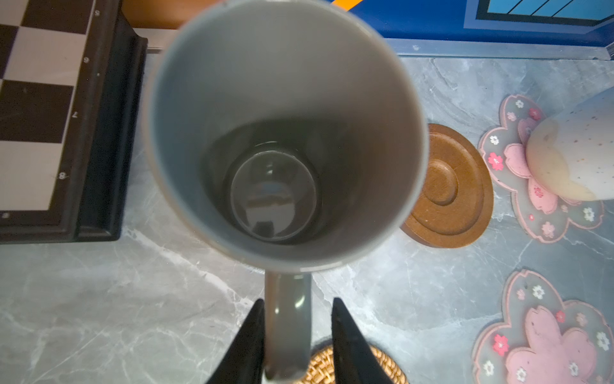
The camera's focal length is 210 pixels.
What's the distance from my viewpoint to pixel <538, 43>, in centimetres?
Around 30 centimetres.
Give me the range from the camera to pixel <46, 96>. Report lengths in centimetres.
13 centimetres, roughly.
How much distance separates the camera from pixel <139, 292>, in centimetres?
Somewhere near 15 centimetres.
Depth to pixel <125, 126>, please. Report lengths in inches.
Its depth is about 6 inches.
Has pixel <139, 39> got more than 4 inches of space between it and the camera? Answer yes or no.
yes
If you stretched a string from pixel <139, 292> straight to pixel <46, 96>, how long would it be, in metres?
Approximately 0.13 metres.
